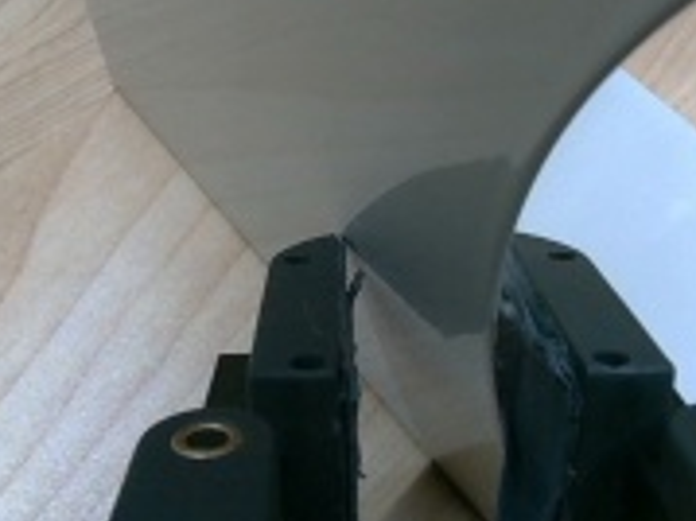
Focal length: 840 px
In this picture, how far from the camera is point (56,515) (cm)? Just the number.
12.0
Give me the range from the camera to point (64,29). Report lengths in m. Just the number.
0.182
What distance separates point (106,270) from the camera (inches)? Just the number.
5.7
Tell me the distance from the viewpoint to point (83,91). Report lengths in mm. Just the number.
171
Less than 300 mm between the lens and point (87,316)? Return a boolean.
True
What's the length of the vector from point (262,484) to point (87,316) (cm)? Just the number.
8.2
